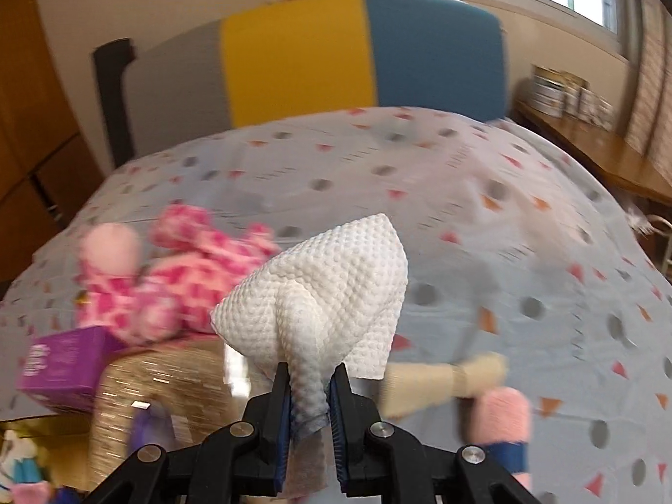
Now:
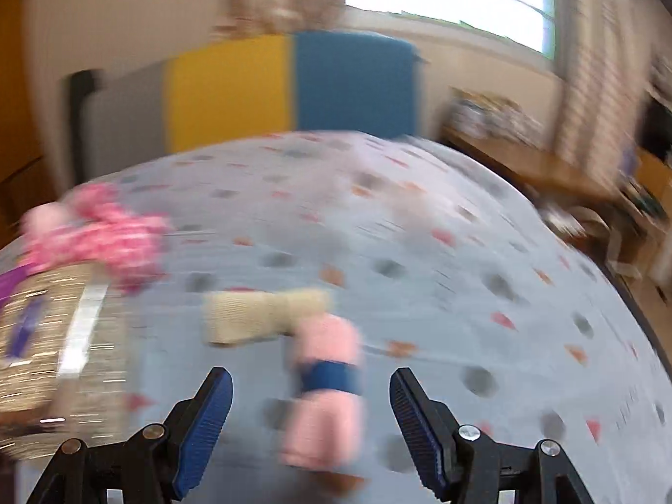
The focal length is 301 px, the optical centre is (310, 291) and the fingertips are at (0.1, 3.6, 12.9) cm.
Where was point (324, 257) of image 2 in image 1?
[473, 295]
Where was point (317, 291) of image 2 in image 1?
[494, 360]
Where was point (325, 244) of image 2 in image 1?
[475, 280]
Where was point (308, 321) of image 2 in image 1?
[488, 396]
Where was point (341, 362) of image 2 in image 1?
[520, 442]
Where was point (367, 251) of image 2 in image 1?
[512, 287]
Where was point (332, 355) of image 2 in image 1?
[515, 436]
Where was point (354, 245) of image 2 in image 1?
[500, 280]
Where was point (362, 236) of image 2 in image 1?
[504, 267]
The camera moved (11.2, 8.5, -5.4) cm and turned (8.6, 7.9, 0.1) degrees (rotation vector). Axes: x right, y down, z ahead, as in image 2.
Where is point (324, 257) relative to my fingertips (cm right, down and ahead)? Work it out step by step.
Same point in image 1: (473, 295)
Lens distortion: too large to triangulate
Depth by eye ≈ 34.7 cm
Right of the camera = (x − centre x) × depth / focal length = (324 − 310) × 34.7 / 301 = 1.6 cm
Down from the camera = (y − centre y) × depth / focal length = (257 − 291) × 34.7 / 301 = -3.9 cm
From the fingertips = (right, down, depth) − fingertips = (1.6, -3.9, 34.7) − (0.1, 3.6, 12.9) = (1.5, -7.5, 21.8) cm
Between the fingers? no
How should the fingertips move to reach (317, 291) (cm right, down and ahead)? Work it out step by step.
Same point in image 1: (494, 360)
Lens distortion: too large to triangulate
Depth by eye ≈ 26.1 cm
Right of the camera = (x − centre x) × depth / focal length = (317 − 310) × 26.1 / 301 = 0.6 cm
Down from the camera = (y − centre y) × depth / focal length = (291 − 291) × 26.1 / 301 = 0.0 cm
From the fingertips = (right, down, depth) − fingertips = (0.6, 0.0, 26.1) − (0.1, 3.6, 12.9) = (0.5, -3.6, 13.2) cm
Between the fingers? no
